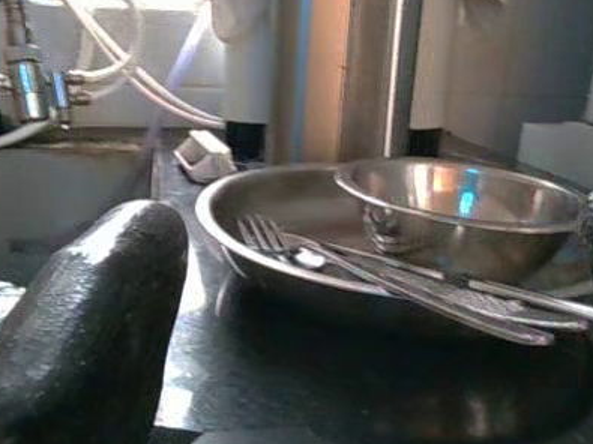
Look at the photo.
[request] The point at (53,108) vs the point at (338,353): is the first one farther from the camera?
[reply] yes
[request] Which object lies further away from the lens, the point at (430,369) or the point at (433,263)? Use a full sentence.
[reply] Out of the point at (430,369) and the point at (433,263), the one further from the camera is the point at (433,263).
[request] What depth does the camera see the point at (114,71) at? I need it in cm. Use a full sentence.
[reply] The range from the camera to the point at (114,71) is 43.6 centimetres.
